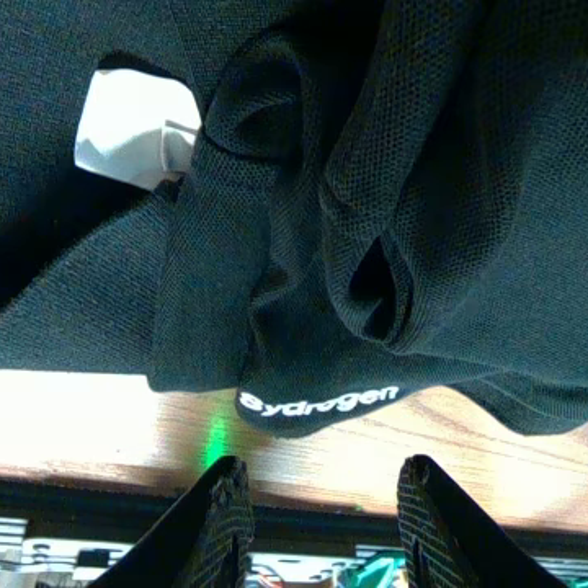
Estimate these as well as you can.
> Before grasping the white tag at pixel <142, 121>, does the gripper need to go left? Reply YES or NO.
YES
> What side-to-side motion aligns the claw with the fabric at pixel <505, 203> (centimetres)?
Looks like 3.6 centimetres right.
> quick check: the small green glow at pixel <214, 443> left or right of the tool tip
Left, judging by the image.
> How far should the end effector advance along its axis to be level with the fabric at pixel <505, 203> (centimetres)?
3.0 centimetres or so.
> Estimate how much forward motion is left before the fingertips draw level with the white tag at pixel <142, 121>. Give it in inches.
2.3 inches in the pointing direction.
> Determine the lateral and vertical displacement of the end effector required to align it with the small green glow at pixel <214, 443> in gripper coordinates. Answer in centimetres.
Shift 5.5 centimetres left and 11.1 centimetres down.
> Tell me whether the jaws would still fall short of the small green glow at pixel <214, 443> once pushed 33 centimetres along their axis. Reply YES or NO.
NO
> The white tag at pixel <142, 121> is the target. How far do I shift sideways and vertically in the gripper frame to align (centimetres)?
Move the gripper 4.2 centimetres left and 5.4 centimetres up.
